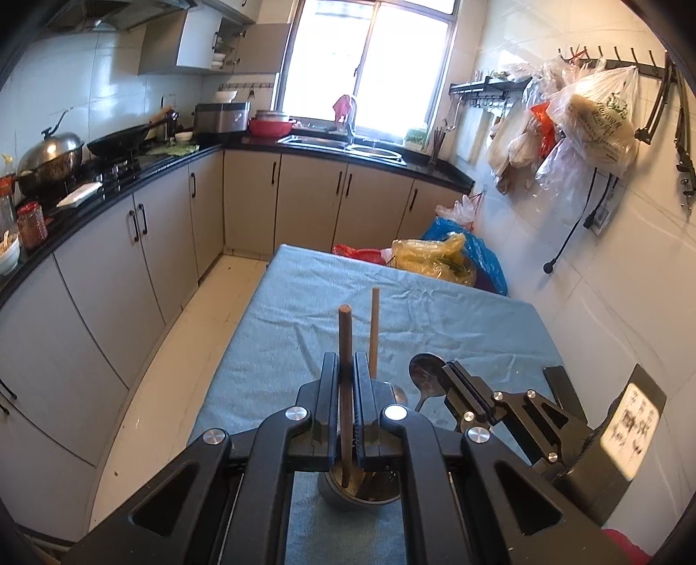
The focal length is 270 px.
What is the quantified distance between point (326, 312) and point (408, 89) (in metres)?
1.91

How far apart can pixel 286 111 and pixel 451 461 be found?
2233mm

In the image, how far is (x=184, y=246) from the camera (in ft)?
3.85

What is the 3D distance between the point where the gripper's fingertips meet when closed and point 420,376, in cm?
10.6

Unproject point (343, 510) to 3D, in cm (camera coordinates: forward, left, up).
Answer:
(22.2, 0.3, -24.4)

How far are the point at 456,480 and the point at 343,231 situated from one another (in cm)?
158.5

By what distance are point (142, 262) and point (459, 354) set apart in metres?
1.12

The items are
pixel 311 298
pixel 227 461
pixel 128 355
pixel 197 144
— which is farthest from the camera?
pixel 197 144

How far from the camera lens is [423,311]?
1.712ft

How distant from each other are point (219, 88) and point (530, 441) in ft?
7.76

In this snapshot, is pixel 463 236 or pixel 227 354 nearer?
pixel 227 354

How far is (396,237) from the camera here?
158.5 centimetres

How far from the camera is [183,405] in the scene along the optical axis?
2.931 ft

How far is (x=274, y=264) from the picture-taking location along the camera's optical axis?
0.54 meters

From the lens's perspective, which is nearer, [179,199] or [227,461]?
[227,461]

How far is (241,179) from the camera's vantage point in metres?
1.40

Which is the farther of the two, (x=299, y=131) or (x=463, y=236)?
(x=299, y=131)

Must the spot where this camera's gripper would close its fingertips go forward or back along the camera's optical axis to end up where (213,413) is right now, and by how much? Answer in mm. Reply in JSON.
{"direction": "forward", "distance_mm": 147}

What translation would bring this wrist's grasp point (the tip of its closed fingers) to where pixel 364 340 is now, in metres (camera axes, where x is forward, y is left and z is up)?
(0.301, -0.031, -0.047)

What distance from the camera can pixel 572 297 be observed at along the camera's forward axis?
0.58 metres

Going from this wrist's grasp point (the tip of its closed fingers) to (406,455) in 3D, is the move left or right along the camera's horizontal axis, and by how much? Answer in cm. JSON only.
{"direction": "right", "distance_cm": 1.7}

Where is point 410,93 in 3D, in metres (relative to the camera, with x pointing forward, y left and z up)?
(1.526, -0.474, 1.455)

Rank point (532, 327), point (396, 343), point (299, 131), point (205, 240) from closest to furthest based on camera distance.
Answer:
point (396, 343), point (532, 327), point (205, 240), point (299, 131)

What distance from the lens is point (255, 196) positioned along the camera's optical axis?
1.47m

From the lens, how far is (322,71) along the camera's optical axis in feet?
4.88

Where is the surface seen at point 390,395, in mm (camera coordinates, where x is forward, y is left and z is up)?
(89, -16, -37)
